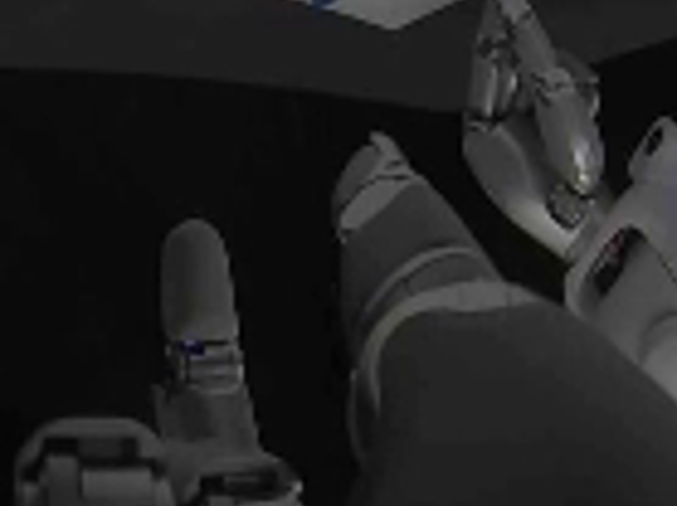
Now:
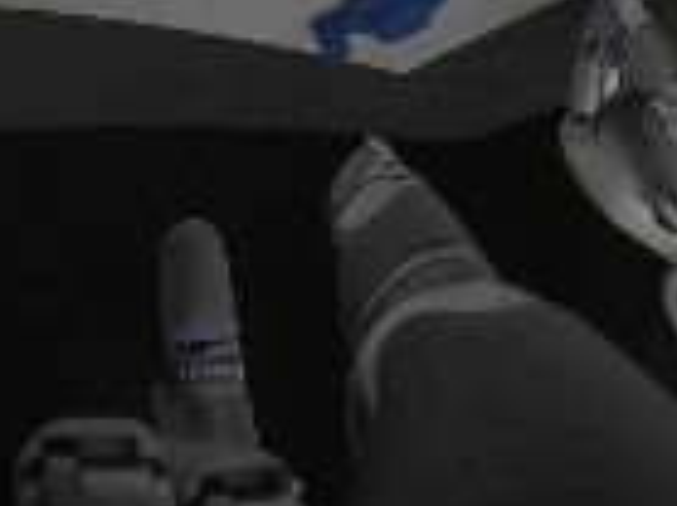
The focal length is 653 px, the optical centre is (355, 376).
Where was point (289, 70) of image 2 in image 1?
[275, 17]
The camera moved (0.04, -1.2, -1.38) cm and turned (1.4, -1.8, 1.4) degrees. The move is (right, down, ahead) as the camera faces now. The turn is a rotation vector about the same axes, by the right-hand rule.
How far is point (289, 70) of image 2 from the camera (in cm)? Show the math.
Same point in image 1: (275, 17)
Lens distortion: too large to triangulate
Depth by eye ≈ 43.7 cm
